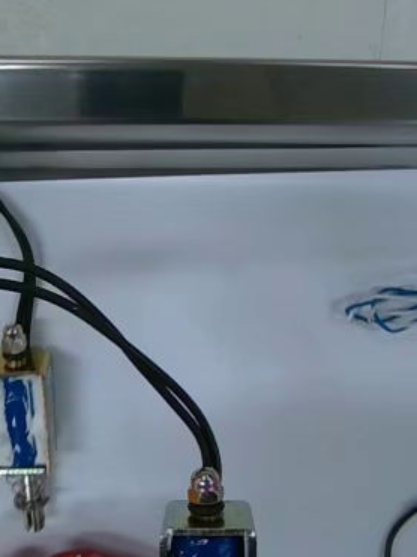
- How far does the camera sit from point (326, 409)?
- Maybe 0.172 m.
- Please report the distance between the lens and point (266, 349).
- Close to 0.164 m.
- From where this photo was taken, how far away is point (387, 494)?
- It's about 0.184 m away.
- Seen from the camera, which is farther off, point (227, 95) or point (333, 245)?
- Point (333, 245), by depth.
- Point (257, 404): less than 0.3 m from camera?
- Yes.
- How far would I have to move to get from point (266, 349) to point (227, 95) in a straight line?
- It's about 0.074 m.
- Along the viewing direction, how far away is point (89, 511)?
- 0.171 m.
